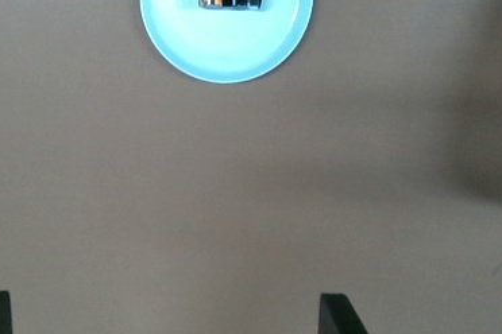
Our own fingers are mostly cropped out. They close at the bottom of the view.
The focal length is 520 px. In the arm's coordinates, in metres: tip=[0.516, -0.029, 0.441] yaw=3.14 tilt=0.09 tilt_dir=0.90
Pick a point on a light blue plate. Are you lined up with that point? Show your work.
Light blue plate: pixel (231, 45)
Spot straight below the gripper: (211, 116)
Gap right in the picture ≈ 0.024 m
Gap up in the picture ≈ 0.081 m
Picture right, in the arm's axes = (cos(yaw), sin(yaw)) = (cos(3.14), sin(3.14)) = (-1.000, 0.002)
Picture up, in the arm's axes = (-sin(yaw), cos(yaw)) = (-0.002, -1.000)
Move = gap right × picture right + gap up × picture up = 0.024 × (-1.000, 0.002) + 0.081 × (-0.002, -1.000) = (-0.024, -0.081) m
Target = tip + move = (0.516, -0.029) + (-0.024, -0.081) = (0.492, -0.110) m
Distance to move = √((-0.024)² + (-0.081)²) = 0.084 m
Lined up (within 0.02 m)? 0.084 ≥ 0.02, so no
